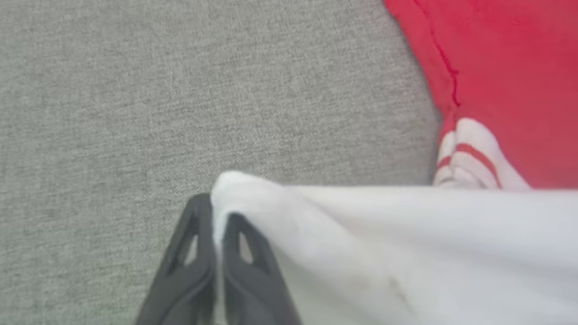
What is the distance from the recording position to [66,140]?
0.523 ft

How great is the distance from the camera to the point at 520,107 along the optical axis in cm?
15.8

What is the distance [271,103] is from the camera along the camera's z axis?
164 millimetres

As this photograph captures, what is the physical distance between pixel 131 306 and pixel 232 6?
0.13m

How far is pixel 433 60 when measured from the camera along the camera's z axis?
0.544ft

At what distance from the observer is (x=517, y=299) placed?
112mm

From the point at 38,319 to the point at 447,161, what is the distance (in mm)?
138

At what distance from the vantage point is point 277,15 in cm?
18.6

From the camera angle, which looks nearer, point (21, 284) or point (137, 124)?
point (21, 284)

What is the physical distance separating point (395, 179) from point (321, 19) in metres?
0.08

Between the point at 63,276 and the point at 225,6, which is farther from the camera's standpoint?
the point at 225,6

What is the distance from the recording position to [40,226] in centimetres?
14.3

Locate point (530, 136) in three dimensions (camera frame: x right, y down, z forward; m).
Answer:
(0.079, -0.008, 0.152)

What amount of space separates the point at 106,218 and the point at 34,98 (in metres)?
0.07

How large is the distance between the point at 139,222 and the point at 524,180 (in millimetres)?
125

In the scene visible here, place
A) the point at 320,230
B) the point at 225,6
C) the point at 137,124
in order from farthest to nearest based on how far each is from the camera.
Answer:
the point at 225,6 > the point at 137,124 > the point at 320,230

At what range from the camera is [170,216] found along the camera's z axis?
0.472ft

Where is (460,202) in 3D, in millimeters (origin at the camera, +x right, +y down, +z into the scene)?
(41, 10, 108)

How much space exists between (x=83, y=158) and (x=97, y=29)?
0.07 meters

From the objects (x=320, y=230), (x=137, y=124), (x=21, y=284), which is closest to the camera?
(x=320, y=230)

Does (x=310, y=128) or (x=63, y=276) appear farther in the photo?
(x=310, y=128)

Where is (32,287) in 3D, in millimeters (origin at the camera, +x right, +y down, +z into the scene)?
(-83, 41, 133)

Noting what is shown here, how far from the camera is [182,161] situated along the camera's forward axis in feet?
0.50
